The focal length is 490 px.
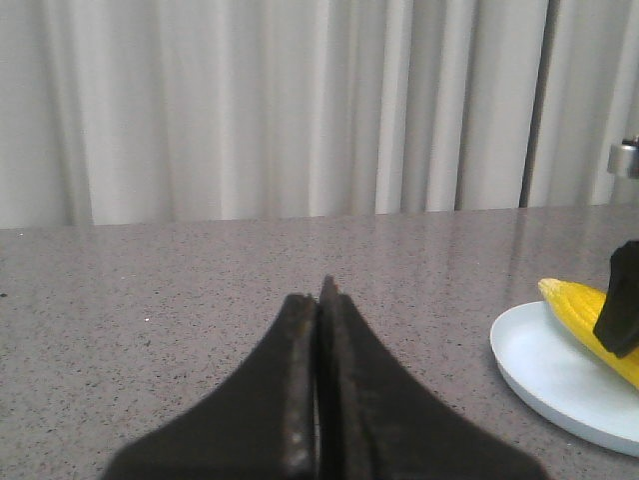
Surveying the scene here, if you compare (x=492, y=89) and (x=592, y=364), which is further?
(x=492, y=89)

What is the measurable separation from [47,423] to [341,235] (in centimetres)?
42.8

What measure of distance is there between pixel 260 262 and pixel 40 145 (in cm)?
36.1

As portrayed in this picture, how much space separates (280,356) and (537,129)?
81.4 centimetres

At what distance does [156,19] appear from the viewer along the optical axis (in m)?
0.668

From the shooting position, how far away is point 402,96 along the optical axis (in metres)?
0.731

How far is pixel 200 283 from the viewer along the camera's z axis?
0.540 meters

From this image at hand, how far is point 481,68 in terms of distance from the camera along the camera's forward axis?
76.2 centimetres

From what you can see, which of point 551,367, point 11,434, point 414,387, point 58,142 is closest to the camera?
point 414,387

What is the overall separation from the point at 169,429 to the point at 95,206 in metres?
0.719

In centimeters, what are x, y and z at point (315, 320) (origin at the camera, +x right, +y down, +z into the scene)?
(-0.1, 2.3, 10.8)

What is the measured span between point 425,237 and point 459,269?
108 millimetres

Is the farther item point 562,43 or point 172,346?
point 562,43

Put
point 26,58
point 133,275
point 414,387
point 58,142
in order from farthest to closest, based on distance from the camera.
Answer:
point 58,142, point 26,58, point 133,275, point 414,387

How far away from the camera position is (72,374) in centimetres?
38.7

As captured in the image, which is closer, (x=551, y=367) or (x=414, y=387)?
(x=414, y=387)

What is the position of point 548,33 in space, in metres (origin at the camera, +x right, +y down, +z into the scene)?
(0.347, -0.280, 0.751)

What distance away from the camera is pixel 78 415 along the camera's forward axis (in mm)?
344

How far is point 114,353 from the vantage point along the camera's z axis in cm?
41.4

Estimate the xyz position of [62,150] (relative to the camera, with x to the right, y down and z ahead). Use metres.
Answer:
(-0.365, -0.095, 0.698)

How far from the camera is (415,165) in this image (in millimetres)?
791

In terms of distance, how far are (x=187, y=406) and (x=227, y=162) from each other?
428 mm

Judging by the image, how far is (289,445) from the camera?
6.0 cm
